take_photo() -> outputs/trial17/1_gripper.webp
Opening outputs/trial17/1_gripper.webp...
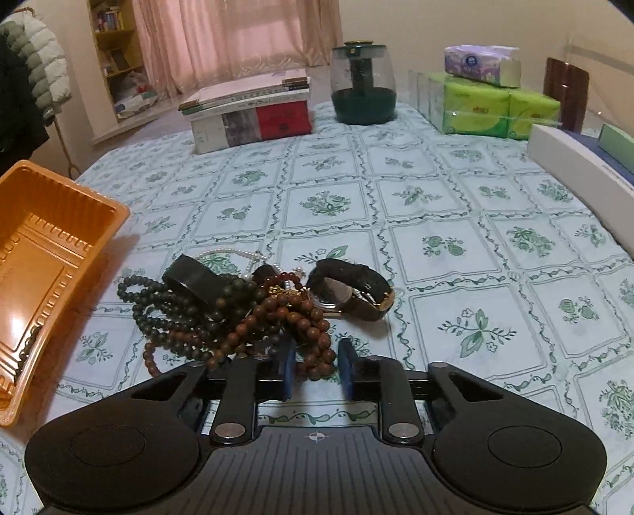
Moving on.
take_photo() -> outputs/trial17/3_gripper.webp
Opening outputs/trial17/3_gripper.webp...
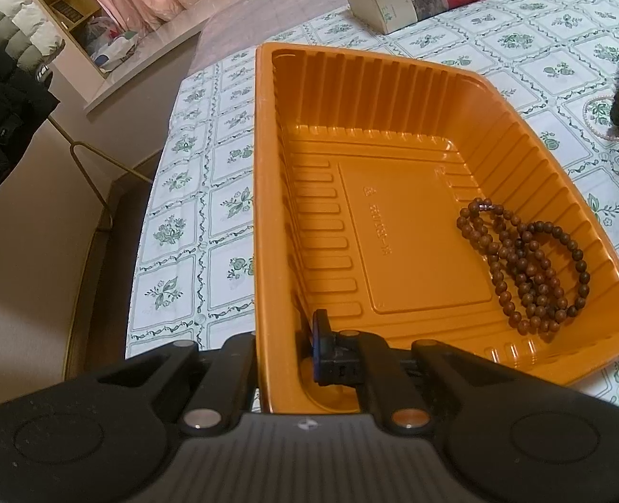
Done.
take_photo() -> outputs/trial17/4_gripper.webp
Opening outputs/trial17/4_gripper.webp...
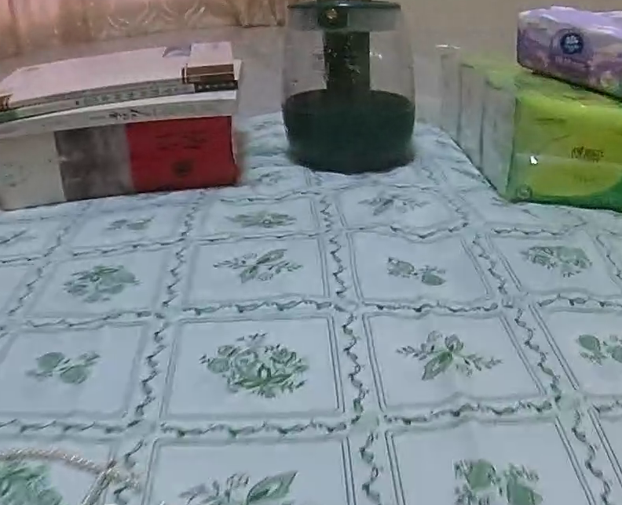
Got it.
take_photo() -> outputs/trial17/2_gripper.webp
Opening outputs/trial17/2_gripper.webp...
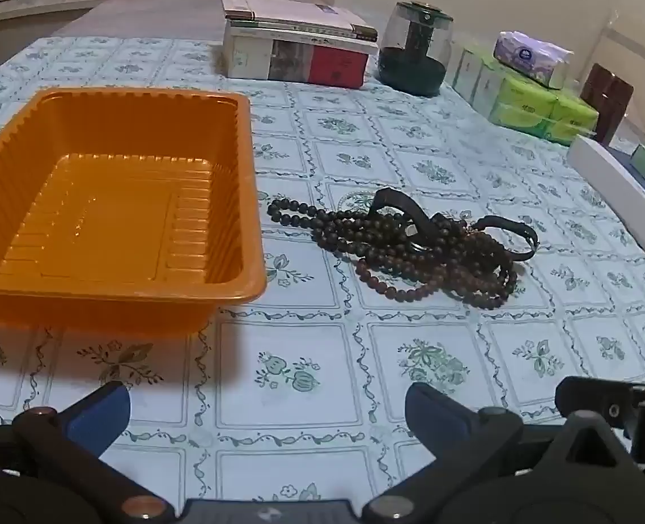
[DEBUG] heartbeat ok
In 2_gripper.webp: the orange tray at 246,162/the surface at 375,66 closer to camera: the orange tray at 246,162
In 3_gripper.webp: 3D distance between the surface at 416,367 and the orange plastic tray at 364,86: 24.3 centimeters
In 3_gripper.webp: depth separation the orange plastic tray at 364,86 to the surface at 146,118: 112.3 centimeters
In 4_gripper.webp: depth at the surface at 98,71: 50.9 centimeters
